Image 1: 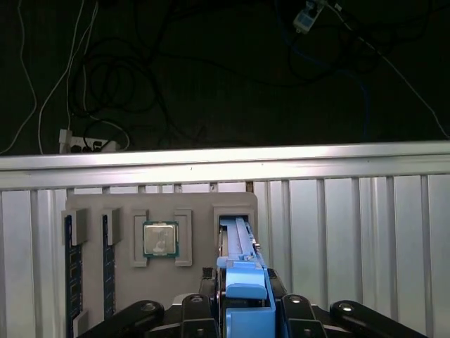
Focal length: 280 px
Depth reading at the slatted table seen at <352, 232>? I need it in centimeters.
31.3 cm.
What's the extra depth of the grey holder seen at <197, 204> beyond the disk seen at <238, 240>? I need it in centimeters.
10.5 cm.
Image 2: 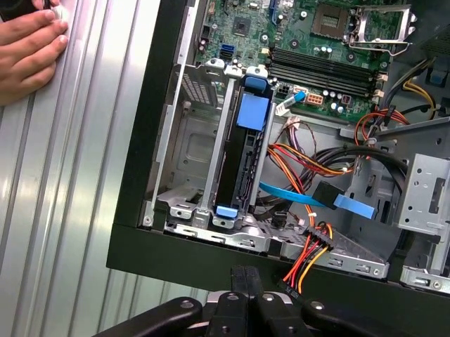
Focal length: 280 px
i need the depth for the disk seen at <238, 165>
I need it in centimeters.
22.7 cm.
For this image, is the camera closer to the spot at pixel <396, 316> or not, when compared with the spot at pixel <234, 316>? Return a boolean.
False
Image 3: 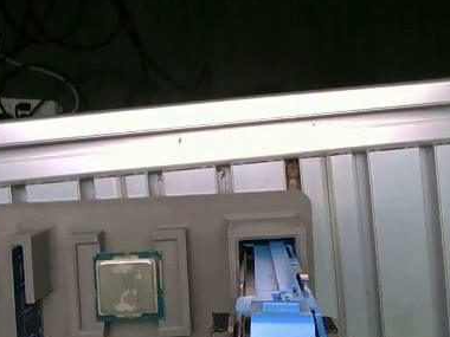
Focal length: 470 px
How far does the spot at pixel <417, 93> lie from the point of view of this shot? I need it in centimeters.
26.5 cm.
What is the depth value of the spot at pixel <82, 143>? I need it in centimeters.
27.5 cm.
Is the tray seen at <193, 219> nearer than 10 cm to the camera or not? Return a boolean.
False
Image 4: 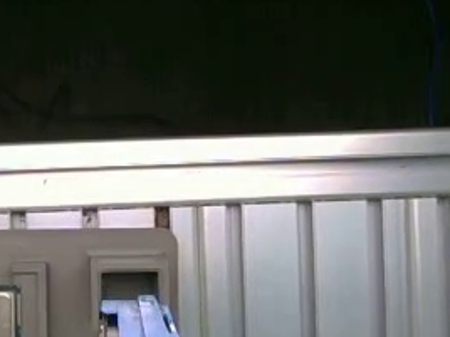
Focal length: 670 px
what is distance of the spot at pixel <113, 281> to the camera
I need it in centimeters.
34.4 cm.
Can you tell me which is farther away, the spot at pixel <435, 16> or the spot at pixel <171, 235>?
The spot at pixel <435, 16>.
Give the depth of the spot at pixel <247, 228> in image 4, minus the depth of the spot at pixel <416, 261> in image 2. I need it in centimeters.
14.3 cm.
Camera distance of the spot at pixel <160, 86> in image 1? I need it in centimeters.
113.0 cm.
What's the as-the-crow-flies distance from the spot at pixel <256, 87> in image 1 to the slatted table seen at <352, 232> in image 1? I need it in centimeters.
92.6 cm.
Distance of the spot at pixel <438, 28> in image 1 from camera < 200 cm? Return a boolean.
True
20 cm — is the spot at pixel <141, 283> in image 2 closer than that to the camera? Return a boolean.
False
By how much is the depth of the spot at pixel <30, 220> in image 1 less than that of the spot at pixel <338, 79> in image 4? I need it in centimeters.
96.3 cm.
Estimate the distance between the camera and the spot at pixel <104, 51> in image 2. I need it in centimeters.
37.8 cm.
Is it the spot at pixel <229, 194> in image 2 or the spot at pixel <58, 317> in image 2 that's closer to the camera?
The spot at pixel <229, 194> in image 2.
